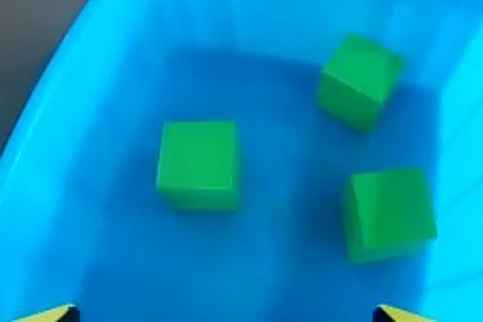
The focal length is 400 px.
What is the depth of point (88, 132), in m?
0.16
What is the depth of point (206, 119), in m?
0.20
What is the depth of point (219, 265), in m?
0.17
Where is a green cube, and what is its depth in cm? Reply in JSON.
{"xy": [200, 157], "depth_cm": 15.4}
